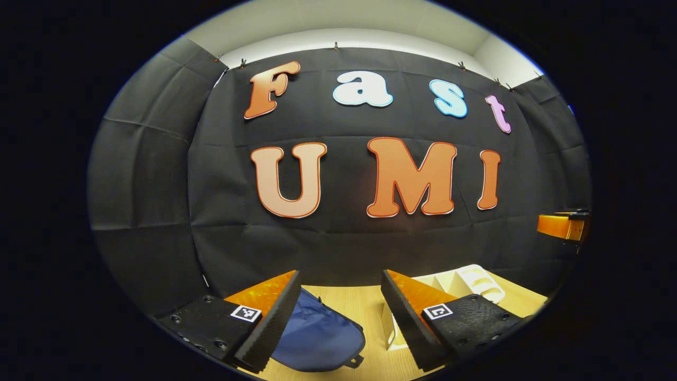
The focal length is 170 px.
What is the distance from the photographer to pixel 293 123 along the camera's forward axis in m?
0.71

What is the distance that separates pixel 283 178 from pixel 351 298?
0.71 meters

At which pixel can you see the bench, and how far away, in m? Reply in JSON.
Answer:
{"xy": [348, 302], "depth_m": 0.615}

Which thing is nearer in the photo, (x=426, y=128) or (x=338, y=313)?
(x=338, y=313)

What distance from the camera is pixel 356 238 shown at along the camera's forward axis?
2.324 ft

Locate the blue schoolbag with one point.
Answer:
(317,338)

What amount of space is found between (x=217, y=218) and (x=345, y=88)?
96.3cm

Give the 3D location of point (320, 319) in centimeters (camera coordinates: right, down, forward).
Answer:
(-5.1, 42.7, 37.1)

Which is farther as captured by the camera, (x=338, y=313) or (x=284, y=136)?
(x=284, y=136)

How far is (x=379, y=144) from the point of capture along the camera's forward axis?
664mm

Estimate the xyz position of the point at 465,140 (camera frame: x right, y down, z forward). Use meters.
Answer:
(0.638, -0.301, 0.625)

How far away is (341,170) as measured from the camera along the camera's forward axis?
69.7cm

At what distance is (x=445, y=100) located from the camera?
0.62m

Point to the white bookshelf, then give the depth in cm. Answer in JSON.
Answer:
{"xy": [465, 278], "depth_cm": 40.7}

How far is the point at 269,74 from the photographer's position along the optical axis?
691 millimetres

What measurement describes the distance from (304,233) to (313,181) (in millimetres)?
271

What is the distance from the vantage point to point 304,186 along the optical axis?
722 mm

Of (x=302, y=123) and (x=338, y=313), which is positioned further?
(x=302, y=123)

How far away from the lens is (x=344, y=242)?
2.346 feet

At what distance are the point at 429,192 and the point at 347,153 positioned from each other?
1.328 feet
